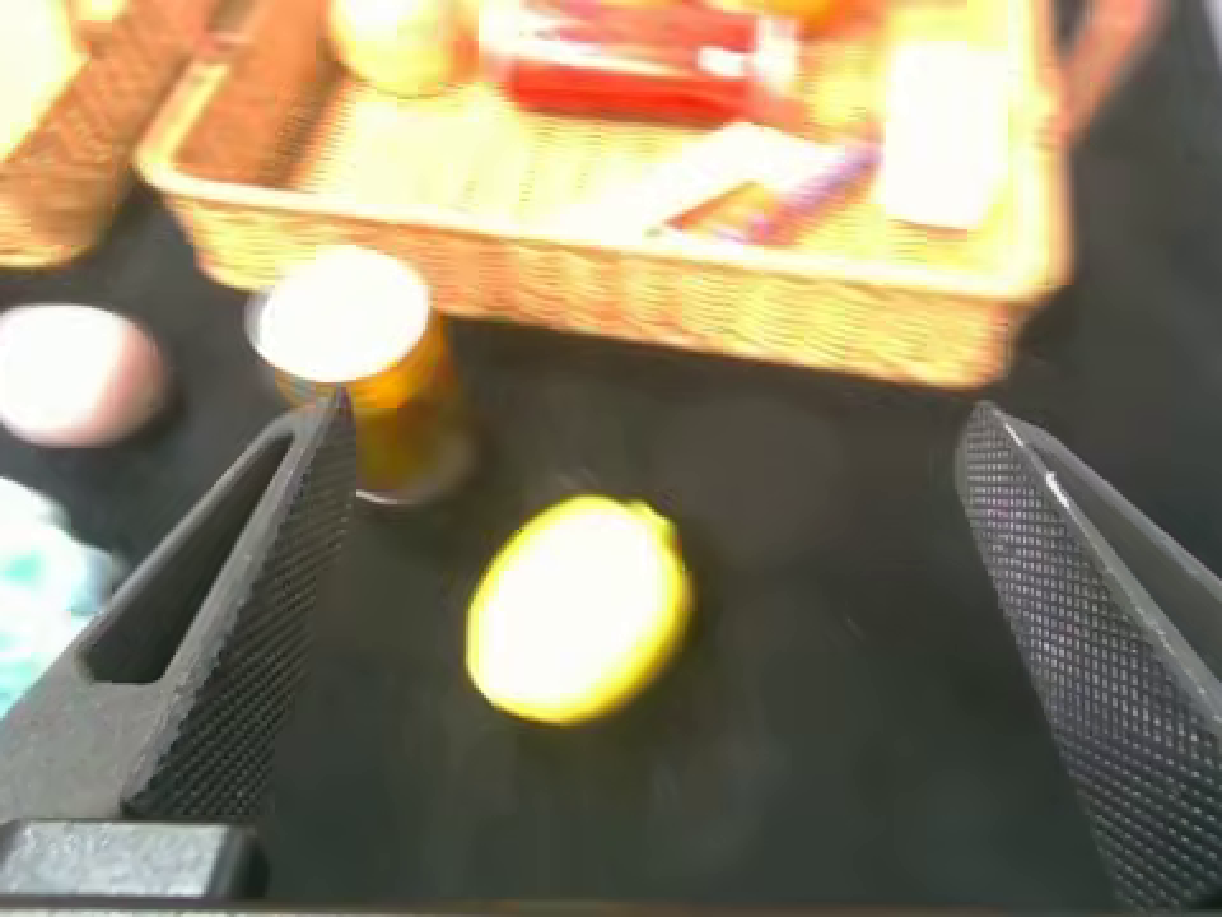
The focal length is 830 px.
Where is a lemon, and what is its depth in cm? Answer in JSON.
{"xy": [581, 607], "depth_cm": 28.2}
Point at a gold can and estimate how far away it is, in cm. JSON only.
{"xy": [350, 334], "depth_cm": 29.9}
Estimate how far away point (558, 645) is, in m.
0.28
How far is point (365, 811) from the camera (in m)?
0.30
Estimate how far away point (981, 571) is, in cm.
33.4
